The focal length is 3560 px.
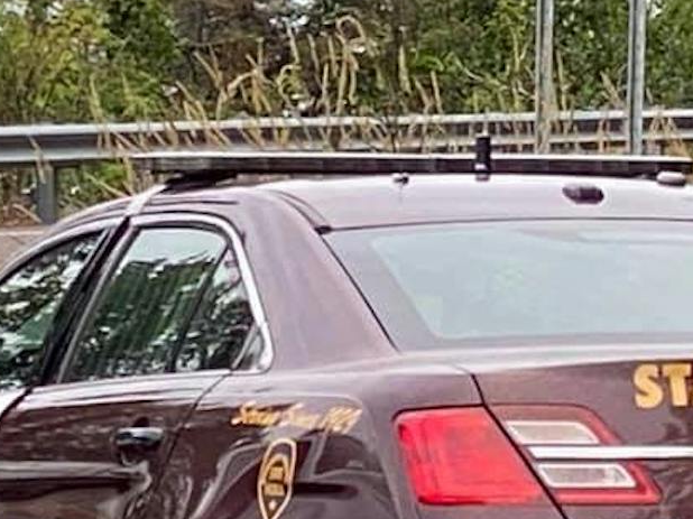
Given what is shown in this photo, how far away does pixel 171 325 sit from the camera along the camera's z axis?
302 inches

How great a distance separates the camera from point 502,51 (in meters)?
30.2

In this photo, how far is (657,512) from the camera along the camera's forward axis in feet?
21.2

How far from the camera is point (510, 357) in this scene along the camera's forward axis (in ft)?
22.0

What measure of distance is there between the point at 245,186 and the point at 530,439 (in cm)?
154

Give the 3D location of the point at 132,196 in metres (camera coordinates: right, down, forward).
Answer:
(-0.51, -0.15, 8.47)

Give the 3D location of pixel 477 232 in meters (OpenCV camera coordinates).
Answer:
(0.27, -0.06, 7.41)

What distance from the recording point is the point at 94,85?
26.1 meters

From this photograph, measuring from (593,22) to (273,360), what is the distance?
21663 mm

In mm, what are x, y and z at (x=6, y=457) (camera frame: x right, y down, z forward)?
(-761, 444, 7961)

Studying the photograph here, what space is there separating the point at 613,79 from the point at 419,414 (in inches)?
776

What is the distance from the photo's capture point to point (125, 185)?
17985 millimetres

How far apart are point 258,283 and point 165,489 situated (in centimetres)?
48

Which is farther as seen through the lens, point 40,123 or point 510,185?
point 40,123

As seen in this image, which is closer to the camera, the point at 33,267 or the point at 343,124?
the point at 33,267

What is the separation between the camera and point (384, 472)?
655 centimetres

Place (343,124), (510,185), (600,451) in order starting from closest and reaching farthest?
(600,451) → (510,185) → (343,124)

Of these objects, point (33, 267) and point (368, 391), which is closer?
point (368, 391)

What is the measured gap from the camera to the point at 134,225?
26.6ft

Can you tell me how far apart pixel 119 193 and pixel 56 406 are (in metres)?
9.73

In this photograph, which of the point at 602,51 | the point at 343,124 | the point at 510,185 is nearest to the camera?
the point at 510,185

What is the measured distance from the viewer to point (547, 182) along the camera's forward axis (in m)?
7.85

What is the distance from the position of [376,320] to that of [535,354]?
420 mm
